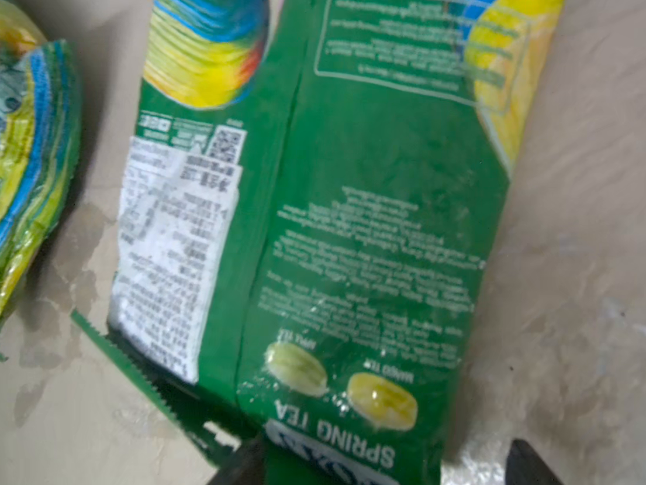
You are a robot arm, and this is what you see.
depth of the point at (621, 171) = 87 millimetres
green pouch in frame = Yes
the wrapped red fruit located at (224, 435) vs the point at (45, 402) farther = Not in frame
